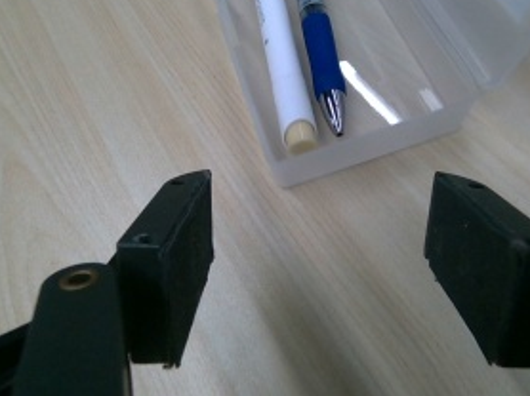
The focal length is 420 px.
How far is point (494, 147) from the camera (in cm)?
14.3
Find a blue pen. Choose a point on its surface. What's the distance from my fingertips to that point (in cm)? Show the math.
Where the fingertips would meet: at (312, 193), depth: about 11.2 cm
Blue pen: at (323, 35), depth: about 15.9 cm
Ahead = object depth - fingertip depth = 15.9 - 11.2 = 4.7 cm
Right of the fingertips: about 0.8 cm
Down from the fingertips: about -5.8 cm
Straight-line distance = sqrt(ahead^2 + right^2 + down^2) = sqrt(4.7^2 + 0.8^2 + (-5.8)^2) = 7.5 cm
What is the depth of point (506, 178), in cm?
13.8
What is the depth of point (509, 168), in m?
0.14
